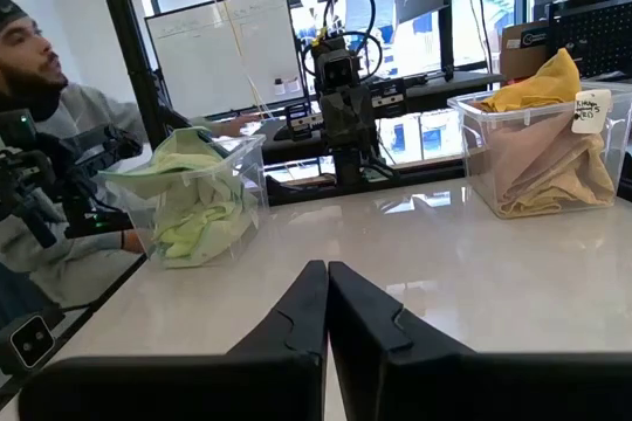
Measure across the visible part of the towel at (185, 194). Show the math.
Physical size: about 17.4 cm
Endpoints: (156, 149), (223, 252)
Size in the image = sqrt((223 - 156)^2 + (252 - 149)^2) = 123 px
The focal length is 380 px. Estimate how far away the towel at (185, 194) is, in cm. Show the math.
Distance from the camera = focal length * physical size / size in the image = 380 * 17.4 / 123 = 53.8 cm
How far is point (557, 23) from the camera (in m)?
2.035
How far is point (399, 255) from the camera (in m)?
0.490
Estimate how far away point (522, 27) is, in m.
2.161
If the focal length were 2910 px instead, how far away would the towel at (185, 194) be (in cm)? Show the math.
Distance from the camera = focal length * physical size / size in the image = 2910 * 17.4 / 123 = 411.7 cm
